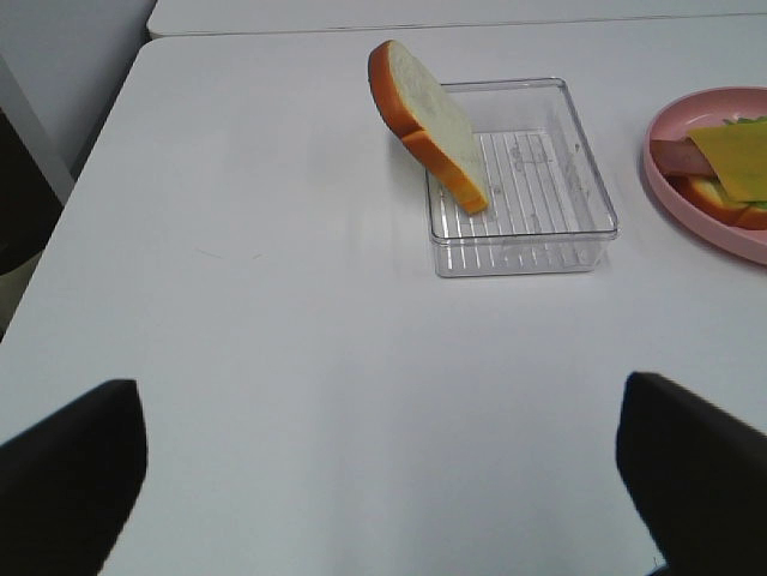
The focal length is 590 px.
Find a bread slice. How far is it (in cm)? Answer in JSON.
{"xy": [433, 126], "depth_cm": 45.0}
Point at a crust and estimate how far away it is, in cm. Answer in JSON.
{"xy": [400, 120], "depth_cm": 42.5}
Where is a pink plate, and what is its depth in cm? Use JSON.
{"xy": [701, 108], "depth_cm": 54.9}
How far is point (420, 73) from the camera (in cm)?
48.0
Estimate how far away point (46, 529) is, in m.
0.087
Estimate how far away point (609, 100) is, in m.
0.593
